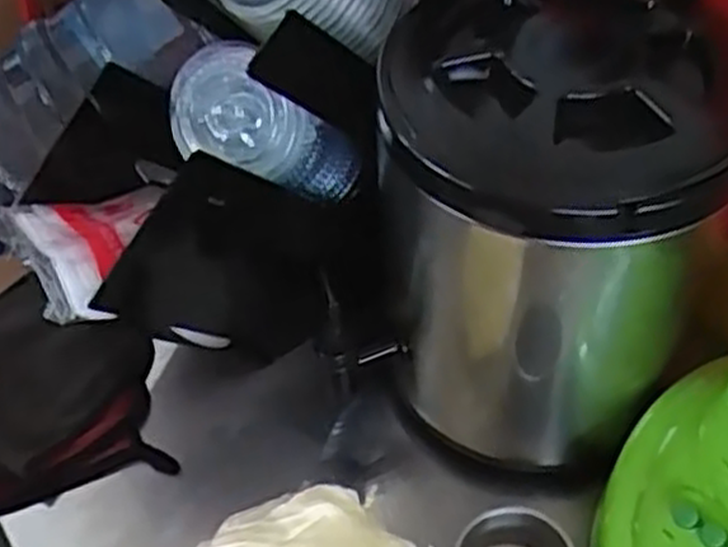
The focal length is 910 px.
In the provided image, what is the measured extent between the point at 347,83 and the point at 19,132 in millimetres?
446

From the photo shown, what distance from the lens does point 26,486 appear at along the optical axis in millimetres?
639

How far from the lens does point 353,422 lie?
71.3 cm

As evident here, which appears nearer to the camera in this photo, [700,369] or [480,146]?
[480,146]

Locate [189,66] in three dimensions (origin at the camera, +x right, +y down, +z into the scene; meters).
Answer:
(-0.113, -0.134, 0.598)

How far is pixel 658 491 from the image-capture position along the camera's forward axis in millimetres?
556

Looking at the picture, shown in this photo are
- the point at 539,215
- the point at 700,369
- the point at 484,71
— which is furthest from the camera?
the point at 700,369

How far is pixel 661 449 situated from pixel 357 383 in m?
0.229

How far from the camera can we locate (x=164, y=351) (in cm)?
71.1

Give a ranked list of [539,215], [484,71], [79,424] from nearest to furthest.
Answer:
[539,215] → [484,71] → [79,424]

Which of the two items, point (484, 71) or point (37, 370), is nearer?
point (484, 71)

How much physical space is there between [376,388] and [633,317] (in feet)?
0.692

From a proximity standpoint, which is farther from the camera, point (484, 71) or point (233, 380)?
point (233, 380)

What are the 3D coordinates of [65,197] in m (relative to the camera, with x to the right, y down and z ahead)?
(-0.205, -0.052, 0.638)

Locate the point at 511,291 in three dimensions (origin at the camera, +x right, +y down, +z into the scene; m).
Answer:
(0.097, 0.012, 0.600)

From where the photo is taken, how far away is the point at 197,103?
60.9cm

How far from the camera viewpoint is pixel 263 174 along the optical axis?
1.962 ft

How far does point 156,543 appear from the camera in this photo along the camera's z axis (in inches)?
25.11

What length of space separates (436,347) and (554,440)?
10.3 centimetres

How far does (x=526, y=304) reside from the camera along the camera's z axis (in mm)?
604

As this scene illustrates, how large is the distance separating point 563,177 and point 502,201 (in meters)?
0.034

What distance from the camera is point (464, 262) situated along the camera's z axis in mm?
589

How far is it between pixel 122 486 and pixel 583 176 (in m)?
0.399
